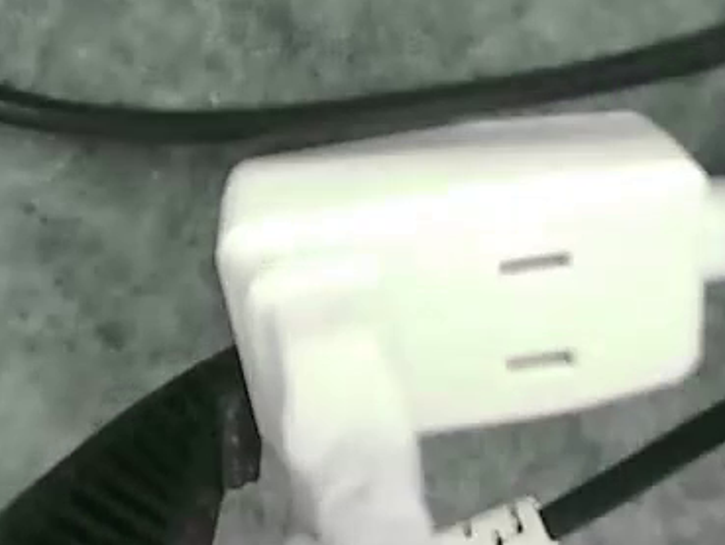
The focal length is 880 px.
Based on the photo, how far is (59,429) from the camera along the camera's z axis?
0.127 metres

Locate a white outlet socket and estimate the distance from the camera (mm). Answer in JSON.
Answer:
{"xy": [480, 254], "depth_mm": 91}

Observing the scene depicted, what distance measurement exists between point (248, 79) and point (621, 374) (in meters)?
0.053

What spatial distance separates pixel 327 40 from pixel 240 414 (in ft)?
0.162

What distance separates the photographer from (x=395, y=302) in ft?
0.299

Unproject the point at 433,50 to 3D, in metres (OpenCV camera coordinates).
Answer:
(0.008, -0.025, 0.097)

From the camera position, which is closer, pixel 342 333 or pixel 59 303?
pixel 342 333

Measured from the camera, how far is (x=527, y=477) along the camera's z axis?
5.10 inches

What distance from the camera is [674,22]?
0.095 meters

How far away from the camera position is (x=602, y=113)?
0.100 metres

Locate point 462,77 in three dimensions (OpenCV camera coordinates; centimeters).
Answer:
(1.1, -2.2, 9.9)

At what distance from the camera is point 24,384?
4.84 inches

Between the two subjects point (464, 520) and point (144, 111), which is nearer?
point (144, 111)

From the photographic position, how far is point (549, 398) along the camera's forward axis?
0.324ft

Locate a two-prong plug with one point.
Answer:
[334,510]

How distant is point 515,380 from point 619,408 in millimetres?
32

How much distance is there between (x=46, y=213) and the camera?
10.9cm
